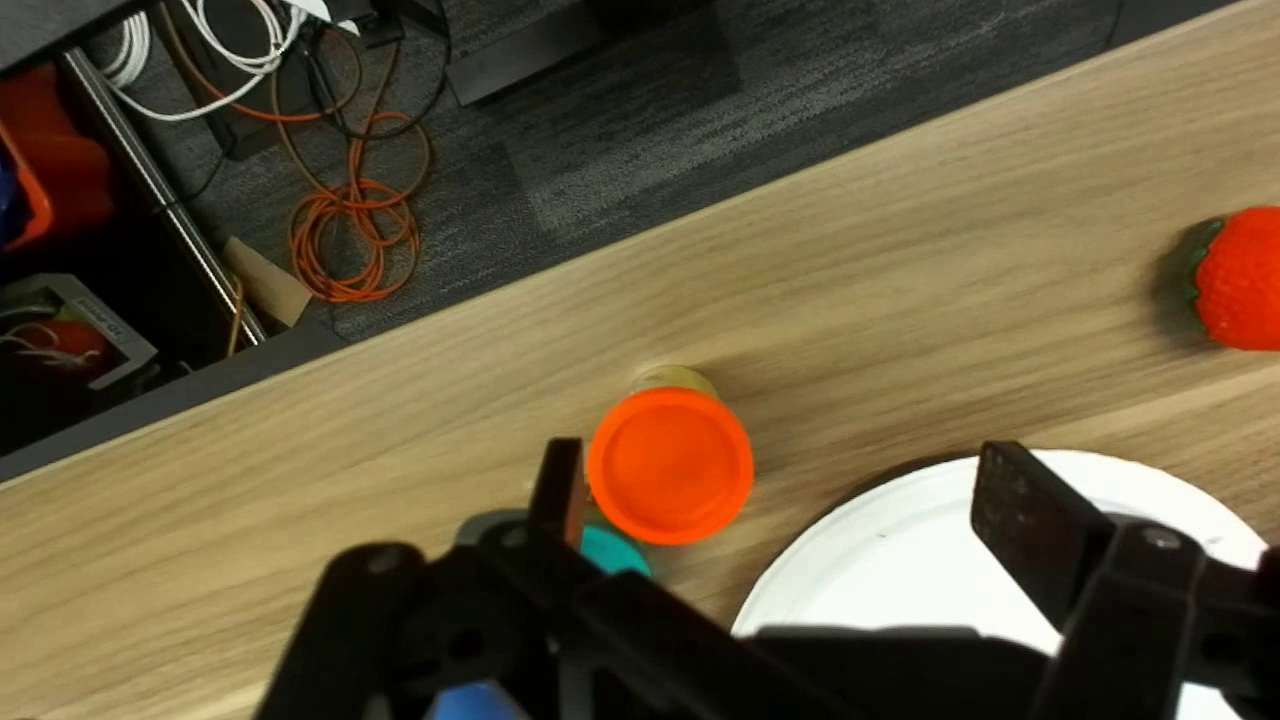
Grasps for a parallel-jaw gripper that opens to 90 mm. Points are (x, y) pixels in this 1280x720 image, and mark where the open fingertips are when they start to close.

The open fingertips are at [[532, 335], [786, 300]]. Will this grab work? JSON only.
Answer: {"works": false, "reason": "misses"}

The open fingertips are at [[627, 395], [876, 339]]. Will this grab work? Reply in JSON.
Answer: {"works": false, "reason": "finger_hits_object"}

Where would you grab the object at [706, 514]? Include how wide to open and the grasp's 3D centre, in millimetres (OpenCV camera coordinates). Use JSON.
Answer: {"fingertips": [[575, 431], [775, 441]], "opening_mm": 69, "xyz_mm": [11, 25, 254]}

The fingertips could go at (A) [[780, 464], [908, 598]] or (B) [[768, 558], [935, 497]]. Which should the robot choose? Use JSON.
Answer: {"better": "A", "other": "too_narrow"}

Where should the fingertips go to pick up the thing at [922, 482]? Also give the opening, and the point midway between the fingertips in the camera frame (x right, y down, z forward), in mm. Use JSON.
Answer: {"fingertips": [[804, 475], [874, 595]], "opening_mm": 59, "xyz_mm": [76, 66, 283]}

